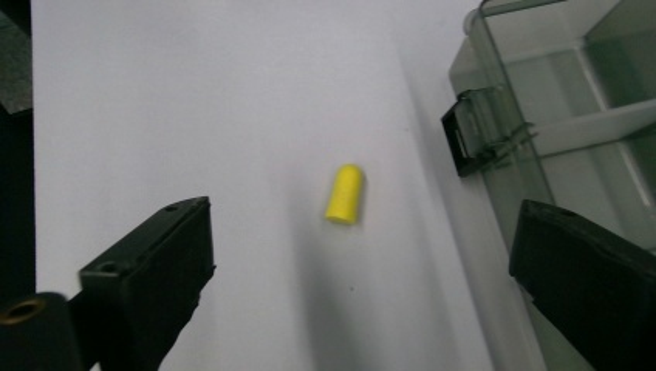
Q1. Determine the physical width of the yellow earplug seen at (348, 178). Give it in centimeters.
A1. 1 cm

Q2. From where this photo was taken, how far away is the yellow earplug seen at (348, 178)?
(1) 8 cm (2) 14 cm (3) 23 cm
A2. 2

